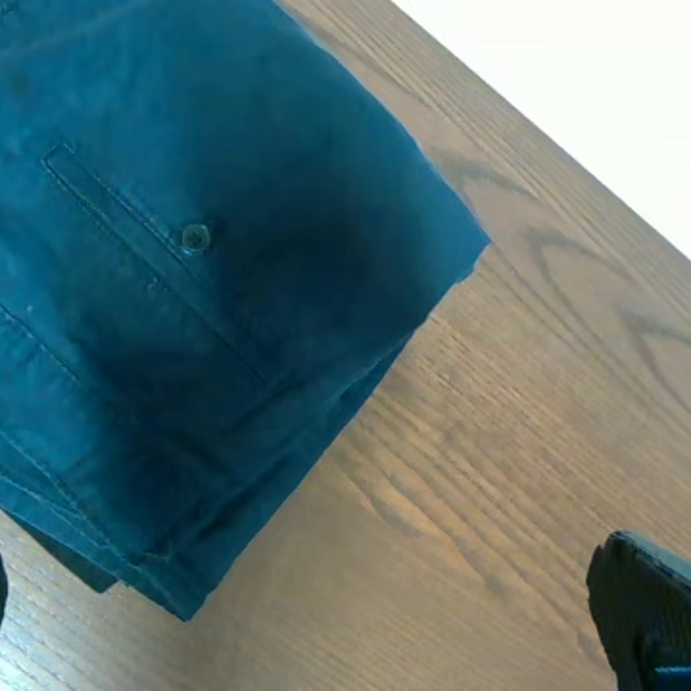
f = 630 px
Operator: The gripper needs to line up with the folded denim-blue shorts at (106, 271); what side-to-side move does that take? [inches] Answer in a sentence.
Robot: Centering the tool tip on the folded denim-blue shorts at (106, 271) calls for a sideways translation of 3.2 in to the left.
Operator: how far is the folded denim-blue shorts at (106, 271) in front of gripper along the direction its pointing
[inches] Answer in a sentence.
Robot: Ignoring sideways offset, the folded denim-blue shorts at (106, 271) are ahead of the fingertips along the tool axis by 7.0 in.
